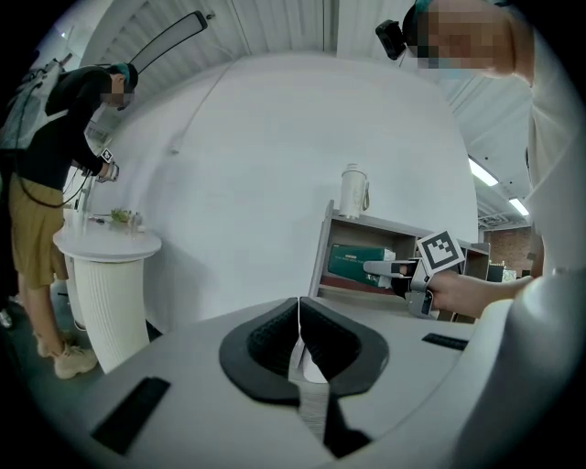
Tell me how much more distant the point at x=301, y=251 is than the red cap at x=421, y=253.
not in this picture
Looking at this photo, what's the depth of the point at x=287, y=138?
about 59.5 cm
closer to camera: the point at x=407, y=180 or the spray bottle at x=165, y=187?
not in the image
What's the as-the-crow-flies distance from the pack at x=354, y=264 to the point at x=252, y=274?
about 41.7 cm
